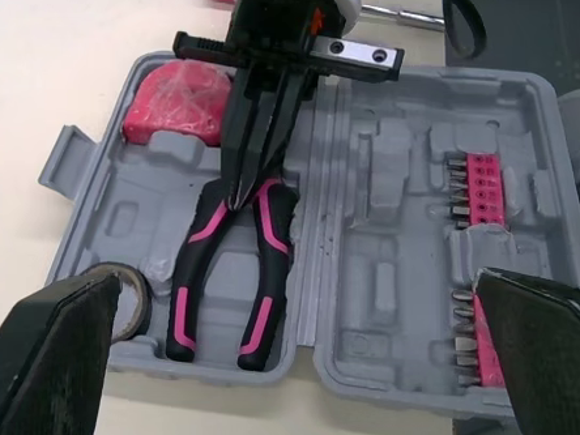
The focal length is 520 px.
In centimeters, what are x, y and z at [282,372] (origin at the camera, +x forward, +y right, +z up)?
(21.3, -0.3, -6.5)

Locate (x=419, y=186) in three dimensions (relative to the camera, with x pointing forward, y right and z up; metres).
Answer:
(0.272, 0.067, 0.016)

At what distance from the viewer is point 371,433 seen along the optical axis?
21.7 centimetres

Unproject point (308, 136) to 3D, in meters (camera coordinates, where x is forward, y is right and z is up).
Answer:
(0.286, 0.010, 0.044)

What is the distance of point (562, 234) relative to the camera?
0.818 feet

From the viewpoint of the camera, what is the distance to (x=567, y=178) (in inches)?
10.29

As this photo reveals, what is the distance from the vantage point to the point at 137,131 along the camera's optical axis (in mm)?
291

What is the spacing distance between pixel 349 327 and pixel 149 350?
0.090 metres

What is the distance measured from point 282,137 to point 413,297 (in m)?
0.098

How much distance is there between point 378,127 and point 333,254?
86 millimetres

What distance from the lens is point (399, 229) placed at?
0.851 feet

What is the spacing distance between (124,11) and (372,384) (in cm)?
32.0

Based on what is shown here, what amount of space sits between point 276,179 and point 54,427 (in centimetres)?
20.8

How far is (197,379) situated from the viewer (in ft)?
0.705

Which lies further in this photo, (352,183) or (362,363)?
(352,183)

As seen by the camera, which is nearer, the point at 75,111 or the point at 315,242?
the point at 315,242

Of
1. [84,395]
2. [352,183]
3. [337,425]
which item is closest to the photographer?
[84,395]

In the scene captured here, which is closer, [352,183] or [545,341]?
[545,341]

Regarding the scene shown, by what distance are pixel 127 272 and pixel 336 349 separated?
0.106m

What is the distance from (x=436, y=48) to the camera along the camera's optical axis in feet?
1.123

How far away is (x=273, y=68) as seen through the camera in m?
0.247

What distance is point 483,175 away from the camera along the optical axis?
0.266 m

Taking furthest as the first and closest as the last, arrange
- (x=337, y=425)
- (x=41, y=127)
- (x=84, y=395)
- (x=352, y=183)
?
(x=41, y=127) > (x=352, y=183) > (x=337, y=425) > (x=84, y=395)
